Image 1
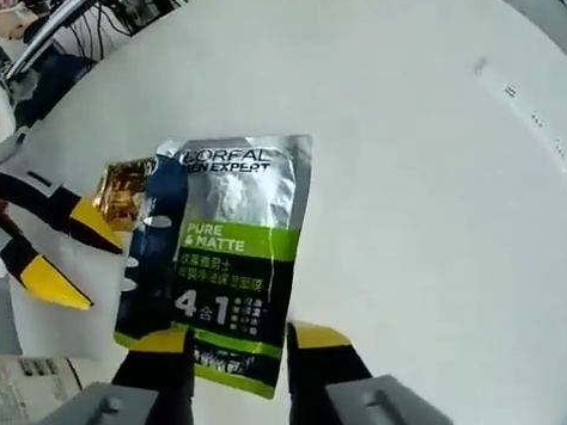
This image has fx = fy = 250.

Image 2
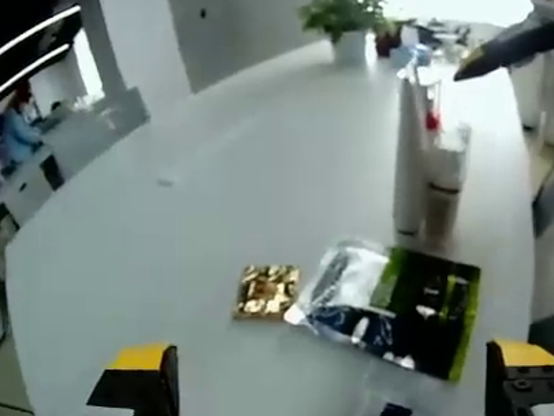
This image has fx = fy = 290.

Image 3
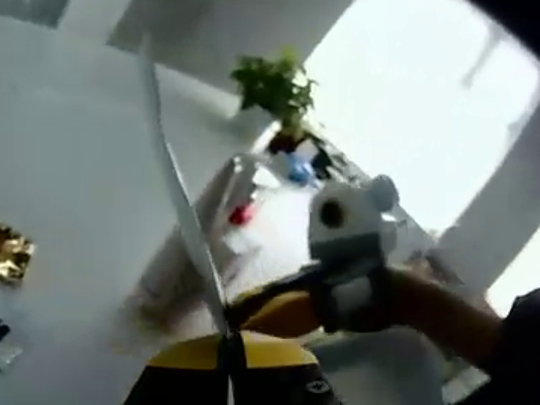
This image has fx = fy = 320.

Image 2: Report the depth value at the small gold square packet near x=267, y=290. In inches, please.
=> roughly 11.1 inches
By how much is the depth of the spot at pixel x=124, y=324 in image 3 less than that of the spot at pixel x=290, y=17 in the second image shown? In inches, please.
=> 78.1 inches
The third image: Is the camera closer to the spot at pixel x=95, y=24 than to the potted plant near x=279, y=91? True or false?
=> false
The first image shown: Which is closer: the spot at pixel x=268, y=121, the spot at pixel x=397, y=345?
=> the spot at pixel x=397, y=345
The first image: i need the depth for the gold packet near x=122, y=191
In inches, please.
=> roughly 6.7 inches
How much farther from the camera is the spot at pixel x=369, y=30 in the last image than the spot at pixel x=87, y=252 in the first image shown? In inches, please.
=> 80.0 inches
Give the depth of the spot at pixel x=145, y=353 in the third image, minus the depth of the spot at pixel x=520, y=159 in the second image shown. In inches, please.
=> -3.4 inches
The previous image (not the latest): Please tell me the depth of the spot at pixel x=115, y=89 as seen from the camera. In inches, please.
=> roughly 88.5 inches
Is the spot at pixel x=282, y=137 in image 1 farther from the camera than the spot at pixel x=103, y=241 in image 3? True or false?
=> false
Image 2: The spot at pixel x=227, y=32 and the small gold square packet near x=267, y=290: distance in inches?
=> roughly 118.6 inches
